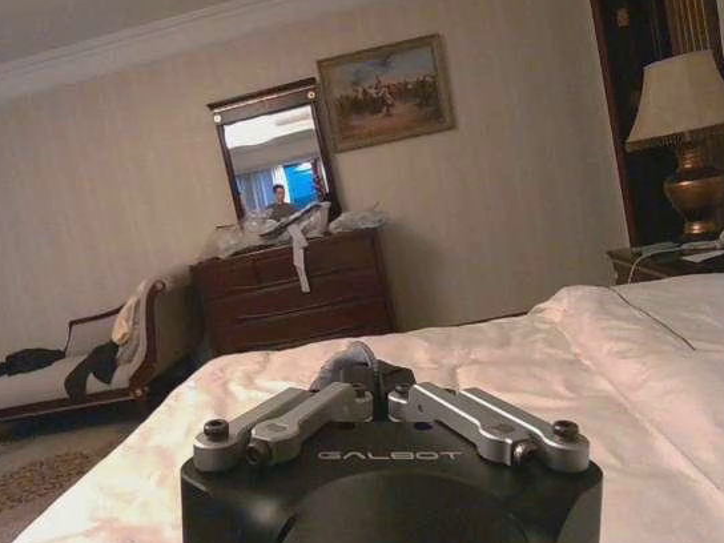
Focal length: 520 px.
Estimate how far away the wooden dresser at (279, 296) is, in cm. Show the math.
Actual size ≈ 113.3 cm
Edges: (203, 310), (383, 279)
Size in pixels = √((383 − 203)² + (310 − 279)²) = 183 px
Distance from the camera = focal length × actual size ÷ size in pixels = 520 × 113.3 ÷ 183 = 321.9 cm
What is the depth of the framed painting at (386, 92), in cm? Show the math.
Actual size ≈ 80.9 cm
Edges: (326, 106), (446, 80)
Size in pixels = √((446 − 326)² + (106 − 80)²) = 123 px
Distance from the camera = focal length × actual size ÷ size in pixels = 520 × 80.9 ÷ 123 = 342.0 cm
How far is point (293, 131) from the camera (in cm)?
351.5
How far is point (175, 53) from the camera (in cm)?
359.7
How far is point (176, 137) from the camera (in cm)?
366.1
